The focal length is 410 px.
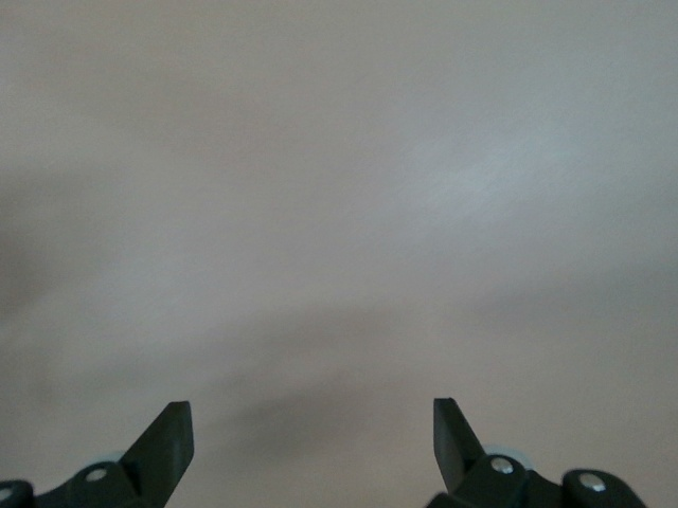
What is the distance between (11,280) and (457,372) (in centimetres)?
40.6

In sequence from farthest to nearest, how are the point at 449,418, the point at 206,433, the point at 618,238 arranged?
the point at 206,433, the point at 618,238, the point at 449,418

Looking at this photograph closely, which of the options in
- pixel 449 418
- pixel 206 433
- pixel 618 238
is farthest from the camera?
pixel 206 433

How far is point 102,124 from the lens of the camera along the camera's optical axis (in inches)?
14.40

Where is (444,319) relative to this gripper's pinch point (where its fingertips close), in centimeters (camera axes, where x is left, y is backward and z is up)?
(-9.7, -18.0, 0.6)

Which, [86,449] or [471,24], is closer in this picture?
[471,24]

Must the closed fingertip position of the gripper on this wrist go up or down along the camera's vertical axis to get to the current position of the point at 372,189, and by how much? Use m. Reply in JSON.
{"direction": "up", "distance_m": 0.116}

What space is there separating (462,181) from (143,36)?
12.19 inches

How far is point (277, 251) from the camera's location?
13.95 inches

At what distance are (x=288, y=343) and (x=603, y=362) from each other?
0.262 m

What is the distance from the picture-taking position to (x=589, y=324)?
335 mm

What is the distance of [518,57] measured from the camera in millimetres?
339

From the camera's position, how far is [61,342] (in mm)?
368

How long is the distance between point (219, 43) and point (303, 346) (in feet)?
0.903

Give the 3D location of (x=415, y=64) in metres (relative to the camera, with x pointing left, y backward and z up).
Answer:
(-0.063, -0.346, 0.163)

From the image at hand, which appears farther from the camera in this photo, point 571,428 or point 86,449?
point 86,449

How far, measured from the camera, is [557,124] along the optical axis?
1.106 feet

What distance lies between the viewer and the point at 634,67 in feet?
1.092

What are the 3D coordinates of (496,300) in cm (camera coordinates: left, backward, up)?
(-12.9, -34.1, -3.7)

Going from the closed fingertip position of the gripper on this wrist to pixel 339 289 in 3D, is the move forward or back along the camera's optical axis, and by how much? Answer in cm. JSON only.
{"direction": "forward", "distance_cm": 18.7}

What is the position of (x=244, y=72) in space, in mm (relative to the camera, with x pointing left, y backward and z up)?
(85, -356, 160)

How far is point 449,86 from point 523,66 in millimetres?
63

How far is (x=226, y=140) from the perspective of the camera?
14.08 inches

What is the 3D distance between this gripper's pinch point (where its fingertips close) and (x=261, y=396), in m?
0.210

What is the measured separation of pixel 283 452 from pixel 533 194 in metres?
0.306

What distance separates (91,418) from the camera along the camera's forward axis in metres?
0.366
